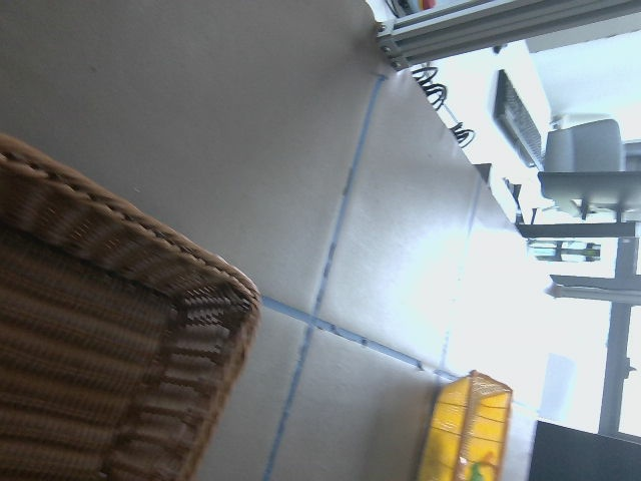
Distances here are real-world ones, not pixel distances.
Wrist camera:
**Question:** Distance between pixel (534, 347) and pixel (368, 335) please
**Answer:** ~72.9 centimetres

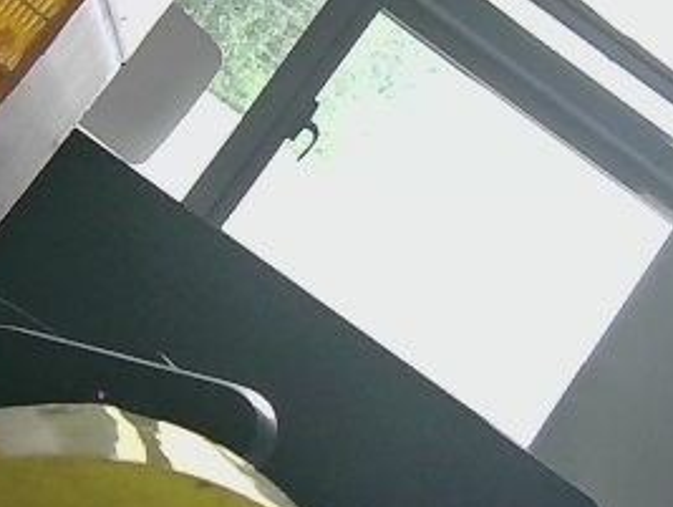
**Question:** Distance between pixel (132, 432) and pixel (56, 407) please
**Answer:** ~1.4 centimetres

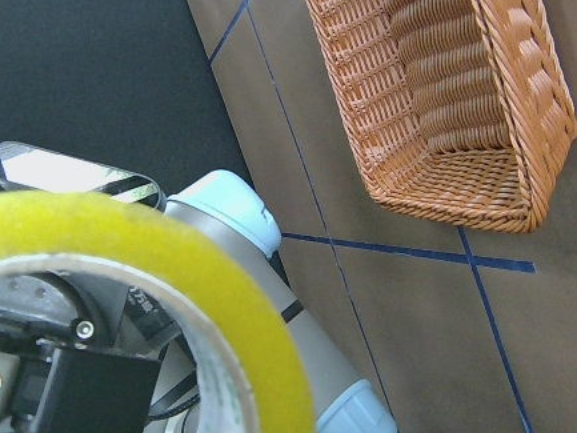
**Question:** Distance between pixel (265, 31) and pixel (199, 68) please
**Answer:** ~49.2 centimetres

